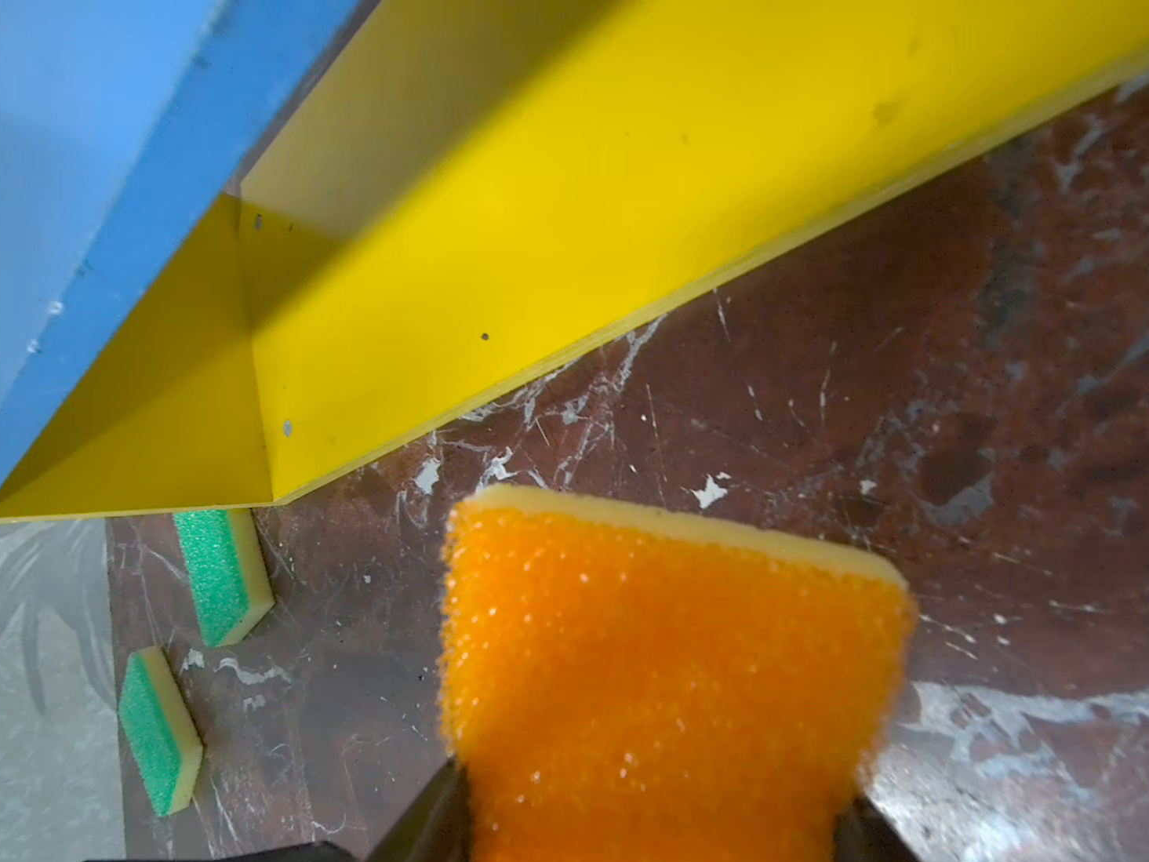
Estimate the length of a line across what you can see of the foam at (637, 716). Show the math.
Real size ≈ 6.6 cm
Edge pixels: (443, 712), (884, 722)
Apparent size = √((884 − 443)² + (722 − 712)²) = 441 px
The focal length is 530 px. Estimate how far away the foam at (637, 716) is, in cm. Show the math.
Depth = focal length × real size / apparent size = 530 × 6.6 / 441 = 7.9 cm
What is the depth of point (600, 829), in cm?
8.1
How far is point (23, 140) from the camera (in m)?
0.124
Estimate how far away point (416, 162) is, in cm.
25.1
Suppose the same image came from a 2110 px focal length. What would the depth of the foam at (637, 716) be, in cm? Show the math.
Depth = focal length × real size / apparent size = 2110 × 6.6 / 441 = 31.6 cm
